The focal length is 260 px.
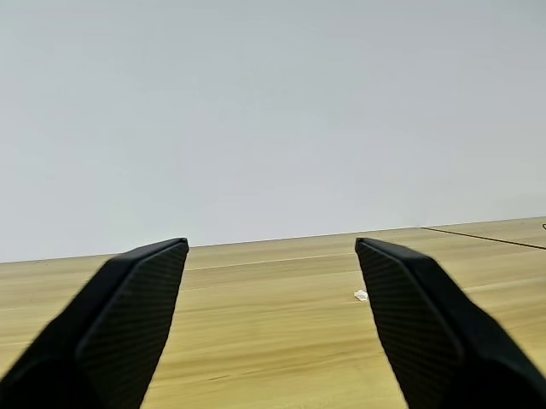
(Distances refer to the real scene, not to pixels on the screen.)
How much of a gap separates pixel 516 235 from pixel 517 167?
0.246 m

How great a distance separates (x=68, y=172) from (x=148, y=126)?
0.225m

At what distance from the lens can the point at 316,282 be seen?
414 millimetres

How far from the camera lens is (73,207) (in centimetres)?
64.8

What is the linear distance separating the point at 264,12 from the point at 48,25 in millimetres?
484

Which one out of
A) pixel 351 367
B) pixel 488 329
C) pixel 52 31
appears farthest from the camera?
pixel 52 31

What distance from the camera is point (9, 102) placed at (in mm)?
587

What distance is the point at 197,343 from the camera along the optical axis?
0.276 m

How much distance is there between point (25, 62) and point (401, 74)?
884 mm

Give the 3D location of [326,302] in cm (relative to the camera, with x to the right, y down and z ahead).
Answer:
(7.3, 11.0, 34.6)

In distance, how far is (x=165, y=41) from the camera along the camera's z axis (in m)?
0.586

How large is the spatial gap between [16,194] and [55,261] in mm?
187

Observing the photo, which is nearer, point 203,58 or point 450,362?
point 450,362

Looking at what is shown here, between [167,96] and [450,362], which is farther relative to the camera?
[167,96]

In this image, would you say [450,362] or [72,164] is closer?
[450,362]

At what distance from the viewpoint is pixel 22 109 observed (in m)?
0.592

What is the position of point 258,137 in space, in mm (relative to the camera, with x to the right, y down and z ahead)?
(-32, -209, 647)

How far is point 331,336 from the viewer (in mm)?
275

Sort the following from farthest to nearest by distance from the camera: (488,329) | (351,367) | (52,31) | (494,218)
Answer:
(494,218) > (52,31) > (351,367) > (488,329)

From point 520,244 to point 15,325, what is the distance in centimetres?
88.7

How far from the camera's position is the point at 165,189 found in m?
0.659

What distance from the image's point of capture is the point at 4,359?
0.859ft

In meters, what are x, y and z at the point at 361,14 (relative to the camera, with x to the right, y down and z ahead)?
(0.208, -0.481, 0.602)
